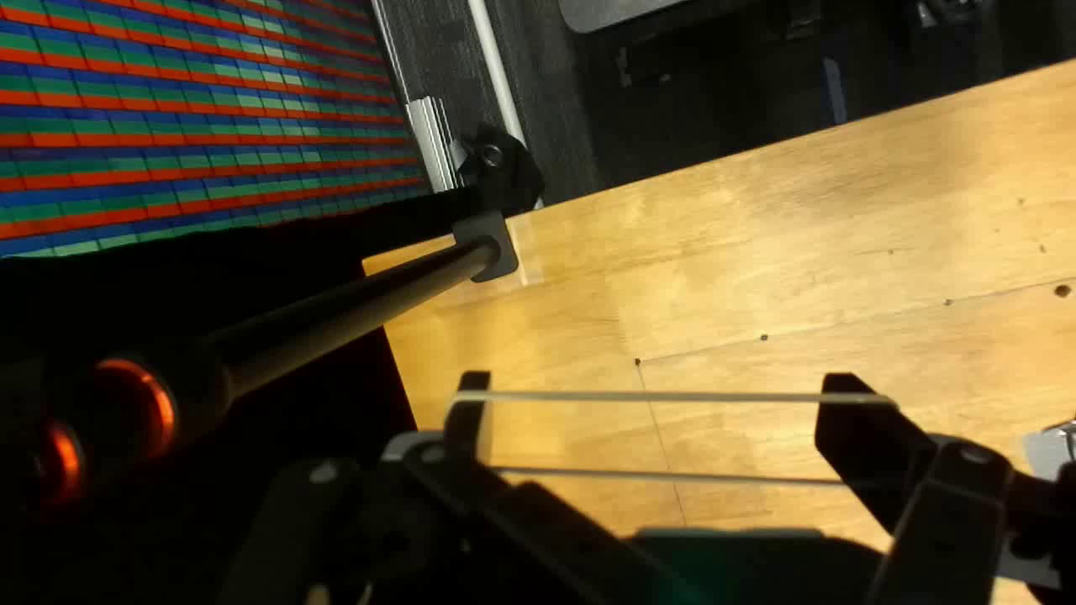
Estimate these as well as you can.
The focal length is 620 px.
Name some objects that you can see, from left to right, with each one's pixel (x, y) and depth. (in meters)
- black metal pole: [255, 352], 0.243 m
- silver metal object: [427, 118], 1.264 m
- white pole: [503, 92], 1.248 m

